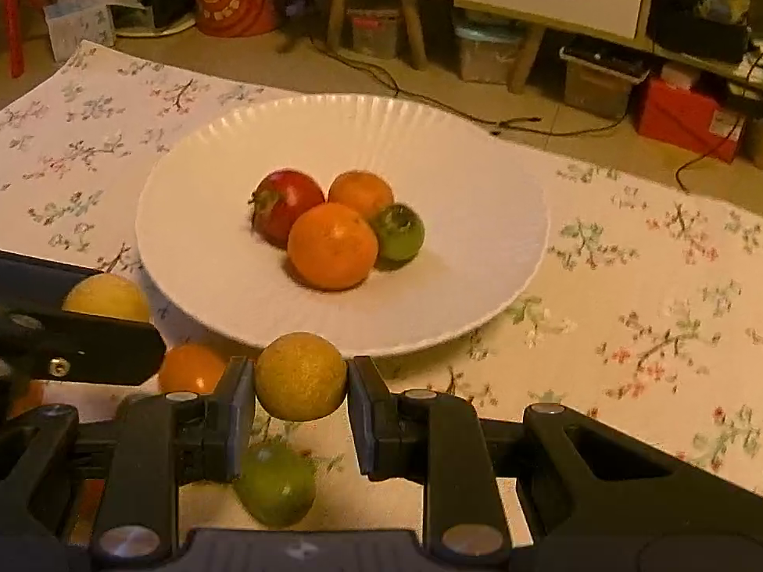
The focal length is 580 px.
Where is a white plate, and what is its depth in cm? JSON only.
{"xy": [484, 210], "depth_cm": 30.4}
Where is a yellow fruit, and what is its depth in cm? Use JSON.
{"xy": [302, 373], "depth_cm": 14.1}
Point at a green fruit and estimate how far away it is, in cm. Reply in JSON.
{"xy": [275, 485], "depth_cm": 19.7}
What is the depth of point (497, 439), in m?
0.09
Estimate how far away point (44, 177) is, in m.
0.39
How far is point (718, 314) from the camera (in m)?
0.26
